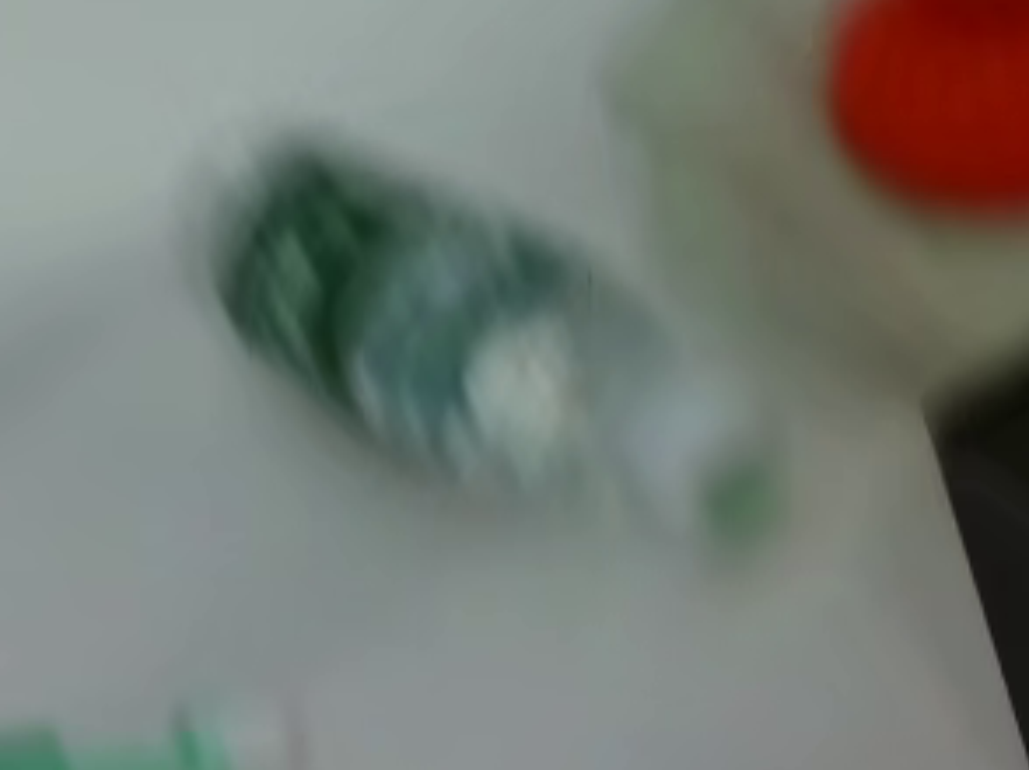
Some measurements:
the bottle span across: 5.6cm
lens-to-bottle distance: 46.2cm
